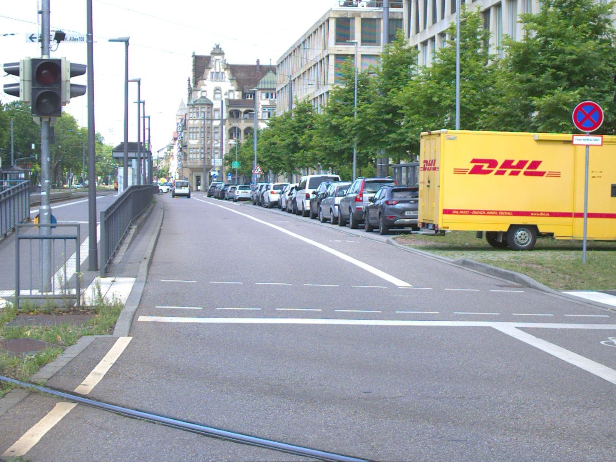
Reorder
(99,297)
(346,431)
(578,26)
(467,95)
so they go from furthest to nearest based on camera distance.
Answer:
1. (467,95)
2. (578,26)
3. (99,297)
4. (346,431)

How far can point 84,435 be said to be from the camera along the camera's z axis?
7.32 m

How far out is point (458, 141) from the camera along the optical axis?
30.6m

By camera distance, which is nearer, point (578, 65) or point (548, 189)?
point (548, 189)

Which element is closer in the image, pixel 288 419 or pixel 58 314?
pixel 288 419

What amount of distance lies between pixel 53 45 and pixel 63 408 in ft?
31.7

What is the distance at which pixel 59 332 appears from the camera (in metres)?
11.4

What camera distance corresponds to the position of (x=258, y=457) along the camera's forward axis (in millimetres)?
6727

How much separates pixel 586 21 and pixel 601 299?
2157 centimetres

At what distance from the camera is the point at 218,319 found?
12.8 meters

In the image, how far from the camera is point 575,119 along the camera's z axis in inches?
1218

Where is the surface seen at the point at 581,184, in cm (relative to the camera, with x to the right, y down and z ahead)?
(643, -108, 3104)

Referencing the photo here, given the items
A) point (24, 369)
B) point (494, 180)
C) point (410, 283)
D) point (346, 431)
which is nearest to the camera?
point (346, 431)

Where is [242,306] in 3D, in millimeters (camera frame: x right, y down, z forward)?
(-696, 794, 13981)

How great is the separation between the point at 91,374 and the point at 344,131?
213ft

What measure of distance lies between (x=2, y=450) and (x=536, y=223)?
991 inches

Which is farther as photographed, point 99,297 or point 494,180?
point 494,180

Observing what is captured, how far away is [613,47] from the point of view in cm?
3601

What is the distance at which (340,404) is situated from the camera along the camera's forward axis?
8322 millimetres

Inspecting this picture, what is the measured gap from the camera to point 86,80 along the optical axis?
1703cm

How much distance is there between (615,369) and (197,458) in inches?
171

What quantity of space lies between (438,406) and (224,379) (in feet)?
5.42

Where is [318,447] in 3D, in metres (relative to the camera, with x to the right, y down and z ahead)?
(0.06, 1.15, 7.04)
